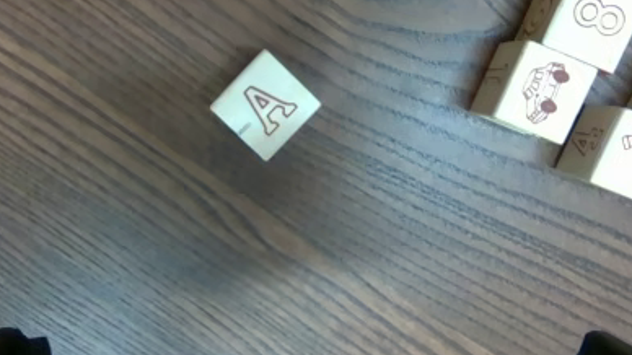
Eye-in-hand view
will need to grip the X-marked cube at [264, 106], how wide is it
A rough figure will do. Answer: 1 inch or so.
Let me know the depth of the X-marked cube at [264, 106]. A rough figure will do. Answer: The X-marked cube at [264, 106] sits about 8 inches away.
